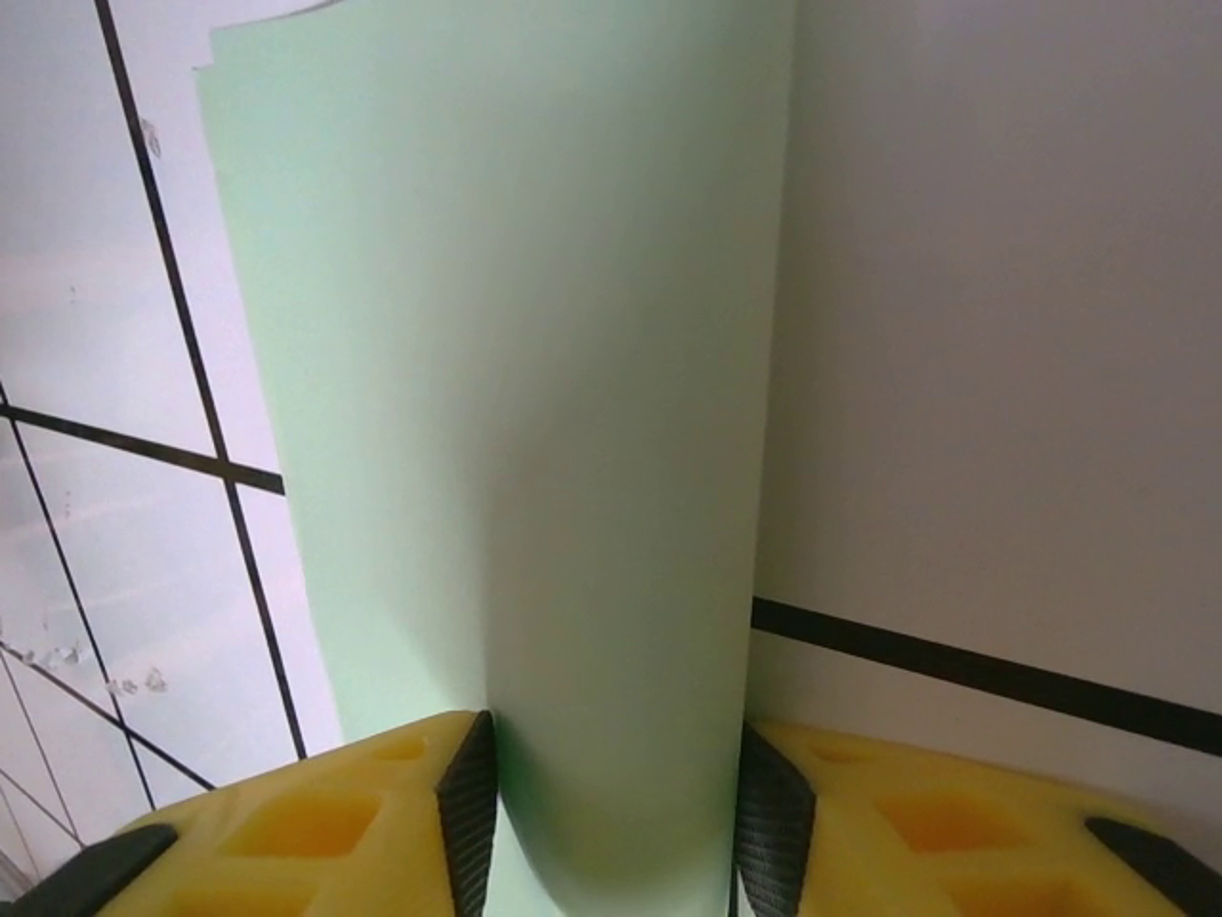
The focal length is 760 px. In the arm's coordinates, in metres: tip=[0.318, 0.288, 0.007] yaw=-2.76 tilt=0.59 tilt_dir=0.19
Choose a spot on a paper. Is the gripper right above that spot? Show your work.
Paper: pixel (503, 214)
Spot straight below the gripper: (627, 745)
Error right in the image ≈ -0.007 m
Error up in the image ≈ 0.062 m
Image right, in the arm's axes = (cos(yaw), sin(yaw)) = (cos(-2.76), sin(-2.76)) = (-0.928, -0.372)
Image up, in the arm's axes = (-sin(yaw), cos(yaw)) = (0.372, -0.928)
Move = error right × image right + error up × image up = -0.007 × (-0.928, -0.372) + 0.062 × (0.372, -0.928) = (0.030, -0.055) m
New position = tip + move = (0.318, 0.288) + (0.030, -0.055) = (0.348, 0.233) m
Length of the move = √(0.030² + (-0.055)²) = 0.063 m
Lined up (within 0.02 m)? 0.063 ≥ 0.02, so no
